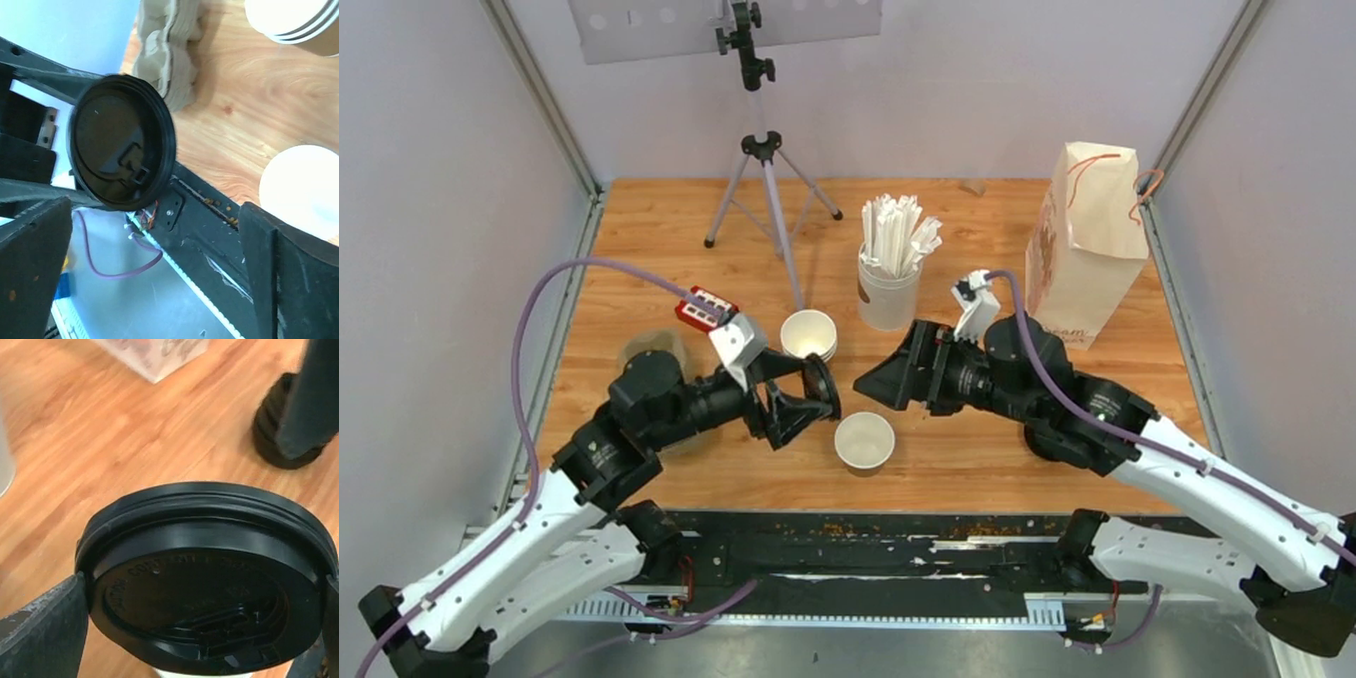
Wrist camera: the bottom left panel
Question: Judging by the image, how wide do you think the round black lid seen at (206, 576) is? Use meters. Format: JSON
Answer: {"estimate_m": 0.07}

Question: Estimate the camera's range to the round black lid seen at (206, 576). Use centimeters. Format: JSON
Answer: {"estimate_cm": 13}

